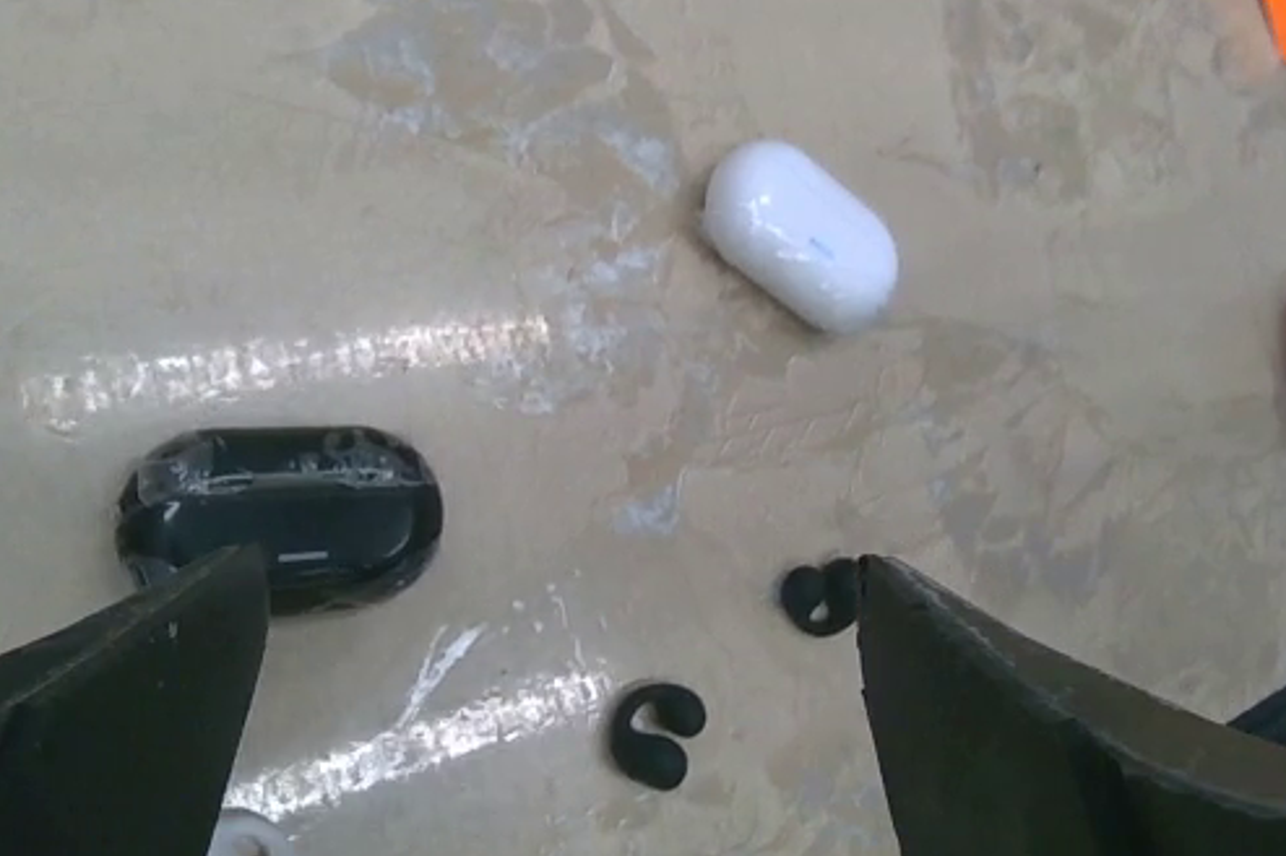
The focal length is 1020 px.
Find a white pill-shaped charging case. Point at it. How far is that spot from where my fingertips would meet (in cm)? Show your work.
Where the fingertips would meet: pixel (556, 574), depth ≈ 14.8 cm
White pill-shaped charging case: pixel (784, 222), depth ≈ 28.3 cm
Ahead = object depth - fingertip depth = 28.3 - 14.8 = 13.5 cm
Right of the fingertips ≈ 5.6 cm
Down from the fingertips ≈ -7.6 cm
Distance = √(ahead² + right² + down²) = √(13.5² + 5.6² + (-7.6)²) = 16.5 cm
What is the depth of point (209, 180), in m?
0.23
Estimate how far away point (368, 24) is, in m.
0.25
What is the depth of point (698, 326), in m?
0.29
